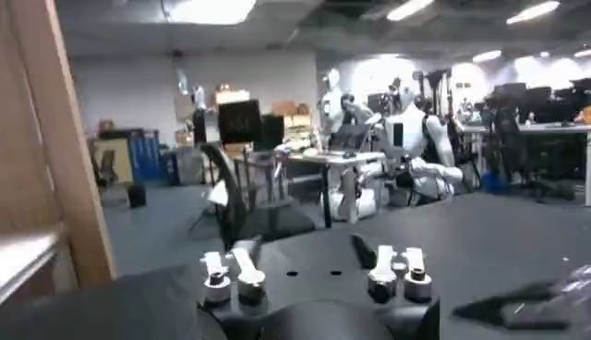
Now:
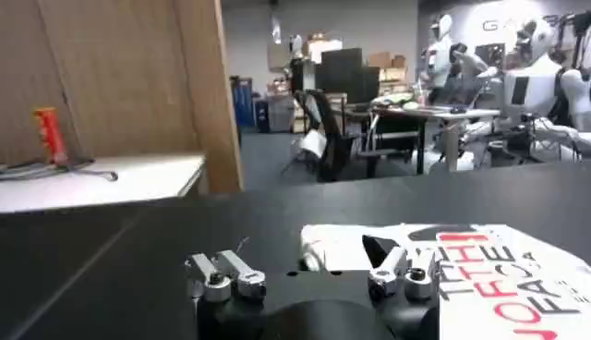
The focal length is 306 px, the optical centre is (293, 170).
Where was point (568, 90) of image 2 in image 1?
[432, 133]
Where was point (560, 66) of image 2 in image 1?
[424, 113]
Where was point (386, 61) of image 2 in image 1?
[291, 109]
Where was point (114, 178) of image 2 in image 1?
out of view
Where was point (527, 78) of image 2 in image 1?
[402, 124]
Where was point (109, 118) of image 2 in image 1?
out of view
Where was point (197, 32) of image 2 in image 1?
[46, 89]
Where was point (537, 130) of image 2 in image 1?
[415, 169]
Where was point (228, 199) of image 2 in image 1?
[48, 306]
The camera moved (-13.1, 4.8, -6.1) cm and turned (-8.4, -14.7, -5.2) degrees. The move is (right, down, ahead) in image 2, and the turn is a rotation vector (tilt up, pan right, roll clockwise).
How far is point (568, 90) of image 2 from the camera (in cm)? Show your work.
Match in image 1: (432, 133)
Lens distortion: small
Corrected for the turn = (432, 133) rotated by (8.4, 14.7, 5.2) degrees = (554, 95)
Disparity in x = 554 - 568 = -14 px
Pixels from centre = 554 - 293 = 261 px
Depth = (focal length * move right - pixels from centre * move ahead) / disparity = (306 * (-13.1) - 261 * (-6.1)) / (-14) = (-4008.6 - (-1592.1)) / (-14) = -2416.5 / (-14) = 172.6 cm
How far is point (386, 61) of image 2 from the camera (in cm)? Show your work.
Match in image 1: (291, 109)
Lens distortion: small
Corrected for the turn = (291, 109) rotated by (8.4, 14.7, 5.2) degrees = (381, 61)
Disparity in x = 381 - 386 = -5 px, too small to triangulate
Depth by eye ~ 685.2 cm
